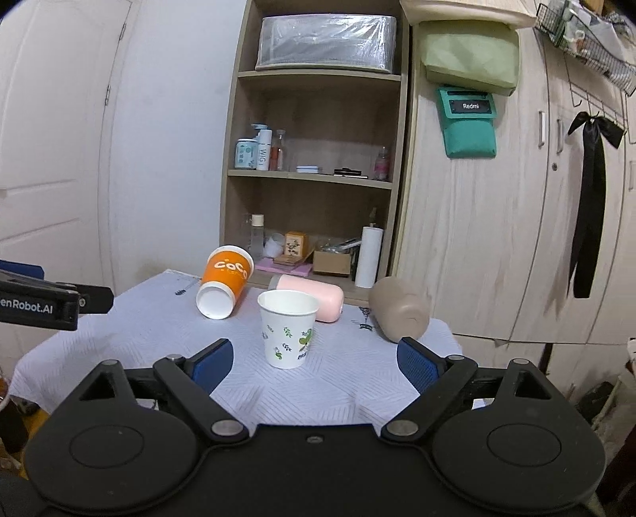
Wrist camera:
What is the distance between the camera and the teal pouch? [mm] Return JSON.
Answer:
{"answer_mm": 543}
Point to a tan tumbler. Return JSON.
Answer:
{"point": [399, 314]}
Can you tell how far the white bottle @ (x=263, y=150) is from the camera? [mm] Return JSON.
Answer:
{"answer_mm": 797}
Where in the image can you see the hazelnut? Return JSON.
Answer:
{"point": null}
